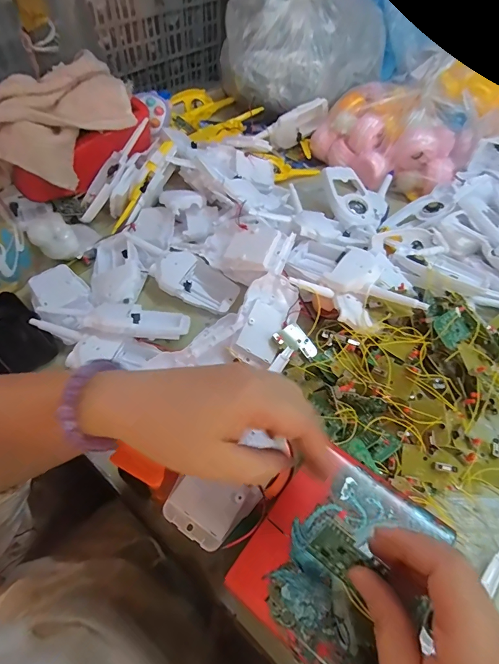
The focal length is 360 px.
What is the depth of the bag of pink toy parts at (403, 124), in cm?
58.9
